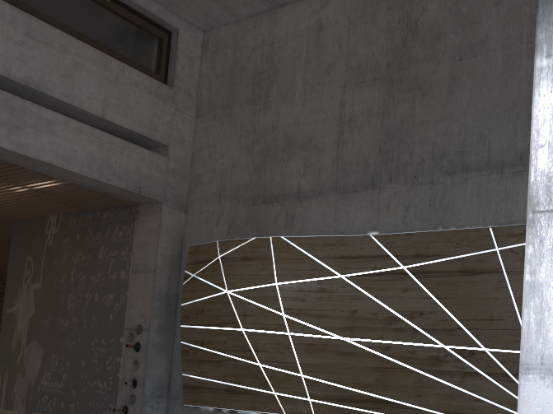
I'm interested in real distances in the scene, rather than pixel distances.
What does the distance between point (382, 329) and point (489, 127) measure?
5.67 ft

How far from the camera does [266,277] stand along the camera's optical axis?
20.2 ft

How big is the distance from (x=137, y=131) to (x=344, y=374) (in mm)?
3055

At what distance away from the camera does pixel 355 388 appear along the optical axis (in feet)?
18.2

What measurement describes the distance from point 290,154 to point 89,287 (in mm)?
2590

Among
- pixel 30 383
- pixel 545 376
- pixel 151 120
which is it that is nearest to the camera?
pixel 545 376

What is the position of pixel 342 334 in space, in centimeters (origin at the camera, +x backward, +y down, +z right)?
(-575, 102, 53)

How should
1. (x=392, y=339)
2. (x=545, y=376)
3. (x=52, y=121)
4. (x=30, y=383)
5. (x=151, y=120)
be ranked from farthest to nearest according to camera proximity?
(x=30, y=383) → (x=151, y=120) → (x=52, y=121) → (x=392, y=339) → (x=545, y=376)

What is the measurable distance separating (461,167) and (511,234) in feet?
2.34

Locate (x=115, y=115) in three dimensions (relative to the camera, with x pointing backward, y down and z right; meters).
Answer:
(-6.86, -0.80, -1.44)

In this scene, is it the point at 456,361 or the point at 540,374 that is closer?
the point at 540,374

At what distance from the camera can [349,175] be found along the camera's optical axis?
6.24 metres

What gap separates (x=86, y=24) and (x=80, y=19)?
0.07 meters

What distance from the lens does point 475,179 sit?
5482mm

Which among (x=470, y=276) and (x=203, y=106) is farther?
(x=203, y=106)

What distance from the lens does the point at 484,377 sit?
4.98m

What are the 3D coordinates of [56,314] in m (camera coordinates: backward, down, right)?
(-7.83, 1.16, -2.35)

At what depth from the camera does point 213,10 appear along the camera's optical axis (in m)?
7.44

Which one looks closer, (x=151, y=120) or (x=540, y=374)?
(x=540, y=374)

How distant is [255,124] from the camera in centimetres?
709

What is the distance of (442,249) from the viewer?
5.46 meters

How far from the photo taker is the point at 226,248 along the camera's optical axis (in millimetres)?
6533

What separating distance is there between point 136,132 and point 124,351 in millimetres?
2089
